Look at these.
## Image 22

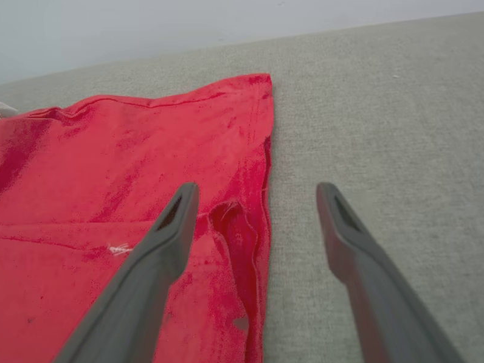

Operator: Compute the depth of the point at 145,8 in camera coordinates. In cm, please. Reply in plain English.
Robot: It's about 46.3 cm away.
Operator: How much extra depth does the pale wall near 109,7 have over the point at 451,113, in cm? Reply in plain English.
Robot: Approximately 27.4 cm.
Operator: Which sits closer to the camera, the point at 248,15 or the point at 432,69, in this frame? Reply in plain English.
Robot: The point at 432,69 is closer.
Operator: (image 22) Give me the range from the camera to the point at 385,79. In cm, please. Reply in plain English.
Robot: 23.0 cm from the camera.
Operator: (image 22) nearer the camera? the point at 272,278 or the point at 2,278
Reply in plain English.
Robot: The point at 272,278 is nearer.
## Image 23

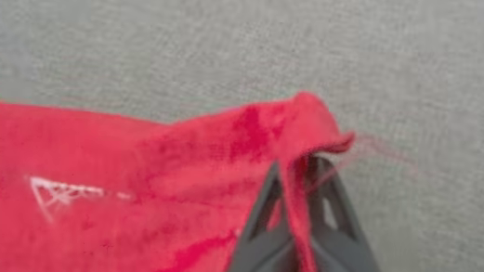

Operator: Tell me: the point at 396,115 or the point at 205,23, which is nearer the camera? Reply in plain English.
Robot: The point at 396,115, by the look of it.
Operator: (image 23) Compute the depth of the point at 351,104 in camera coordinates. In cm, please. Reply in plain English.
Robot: Depth: 20.4 cm.
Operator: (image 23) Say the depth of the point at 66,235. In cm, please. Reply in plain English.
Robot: Roughly 16.6 cm.
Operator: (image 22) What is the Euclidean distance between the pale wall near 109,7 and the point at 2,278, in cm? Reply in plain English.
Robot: Roughly 44.8 cm in a straight line.
